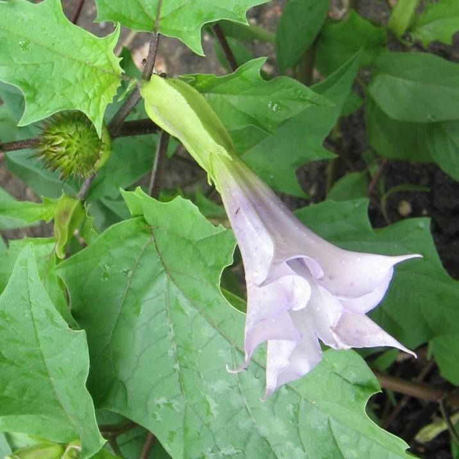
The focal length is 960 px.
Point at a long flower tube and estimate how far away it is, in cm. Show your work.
Position in the image: (279, 252)
Edge pixels: (156, 75), (343, 347)
Span in the image = sqrt((343 - 156)^2 + (347 - 75)^2) = 330 px
True span ≈ 7.9 cm
Depth = focal length * true span / span in the image = 960 * 7.9 / 330 = 23.0 cm
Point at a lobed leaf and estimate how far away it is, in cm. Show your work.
Position in the image: (254, 97)
Edge pixels: (182, 77), (328, 104)
Span in the image = sqrt((328 - 182)^2 + (104 - 77)^2) = 148 px
True span ≈ 4.3 cm
Depth = focal length * true span / span in the image = 960 * 4.3 / 148 = 27.9 cm
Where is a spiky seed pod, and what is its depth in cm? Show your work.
Position in the image: (73, 145)
Edge pixels: (40, 133), (108, 158)
Span in the image = sqrt((108 - 40)^2 + (158 - 133)^2) = 72 px
True span ≈ 2.1 cm
Depth = focal length * true span / span in the image = 960 * 2.1 / 72 = 28.0 cm
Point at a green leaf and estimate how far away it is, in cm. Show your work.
Position in the image: (299, 138)
Edge pixels: (265, 180), (358, 54)
Span in the image = sqrt((358 - 265)^2 + (180 - 54)^2) = 157 px
True span ≈ 5.5 cm
Depth = focal length * true span / span in the image = 960 * 5.5 / 157 = 33.6 cm
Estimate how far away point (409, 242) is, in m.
0.329
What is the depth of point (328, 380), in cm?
26.1
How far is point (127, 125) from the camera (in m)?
0.300
